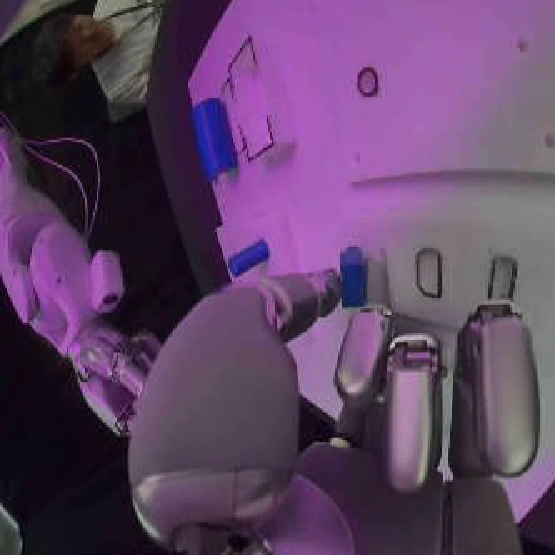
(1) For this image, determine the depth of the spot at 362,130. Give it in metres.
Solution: 0.105 metres
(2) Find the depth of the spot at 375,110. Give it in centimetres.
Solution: 9.5 centimetres
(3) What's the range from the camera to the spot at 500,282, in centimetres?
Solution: 7.0 centimetres
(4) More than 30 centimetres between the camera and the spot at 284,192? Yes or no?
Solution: no
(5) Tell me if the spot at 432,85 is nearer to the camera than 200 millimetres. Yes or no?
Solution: yes
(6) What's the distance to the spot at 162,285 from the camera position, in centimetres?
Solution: 55.1 centimetres
